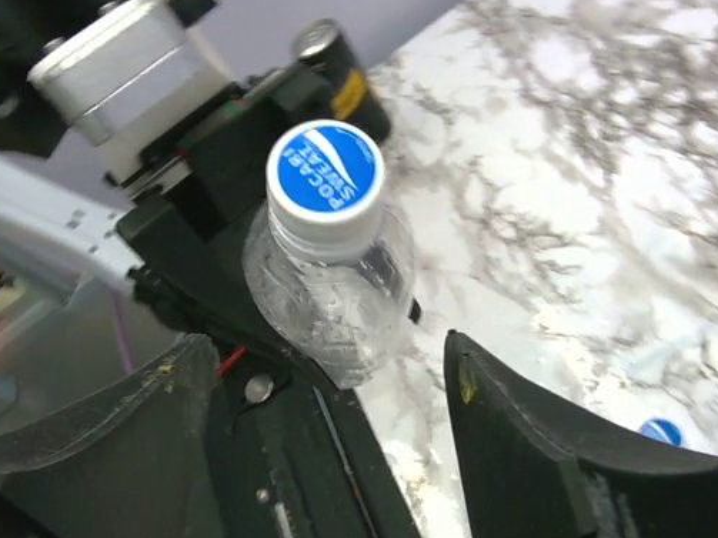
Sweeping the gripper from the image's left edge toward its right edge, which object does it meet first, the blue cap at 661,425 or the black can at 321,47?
the black can
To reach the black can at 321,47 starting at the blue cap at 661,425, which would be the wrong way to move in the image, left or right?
right
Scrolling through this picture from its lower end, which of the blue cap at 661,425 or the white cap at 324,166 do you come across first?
the blue cap
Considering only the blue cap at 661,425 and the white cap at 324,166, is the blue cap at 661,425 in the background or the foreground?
the background
